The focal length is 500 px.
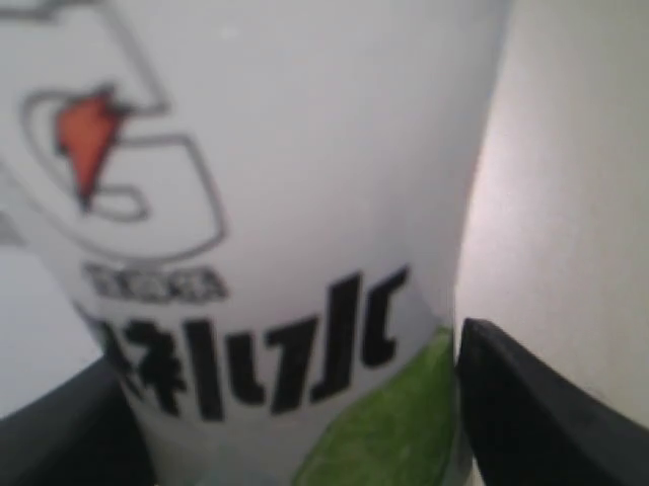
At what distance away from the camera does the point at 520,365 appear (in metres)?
0.08

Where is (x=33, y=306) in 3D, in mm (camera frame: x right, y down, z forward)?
(-118, 35, 205)

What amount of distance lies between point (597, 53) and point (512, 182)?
189mm

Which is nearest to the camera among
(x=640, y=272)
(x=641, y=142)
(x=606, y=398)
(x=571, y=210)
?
(x=606, y=398)

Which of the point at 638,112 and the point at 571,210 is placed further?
the point at 638,112

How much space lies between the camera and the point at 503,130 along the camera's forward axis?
285 mm

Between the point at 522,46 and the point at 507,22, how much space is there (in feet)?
0.17

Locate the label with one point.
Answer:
(285, 254)

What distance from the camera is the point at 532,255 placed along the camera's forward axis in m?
0.20

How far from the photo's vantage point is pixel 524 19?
17.09 inches

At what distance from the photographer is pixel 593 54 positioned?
0.36 m

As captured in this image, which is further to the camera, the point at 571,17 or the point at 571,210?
the point at 571,17

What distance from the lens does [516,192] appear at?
23.5cm

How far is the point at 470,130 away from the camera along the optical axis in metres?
0.28

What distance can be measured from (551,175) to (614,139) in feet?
0.17

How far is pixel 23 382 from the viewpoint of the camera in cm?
17.4

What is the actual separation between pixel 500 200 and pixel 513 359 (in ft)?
0.52

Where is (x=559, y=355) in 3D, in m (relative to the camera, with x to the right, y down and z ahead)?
(0.076, 0.043, 0.161)
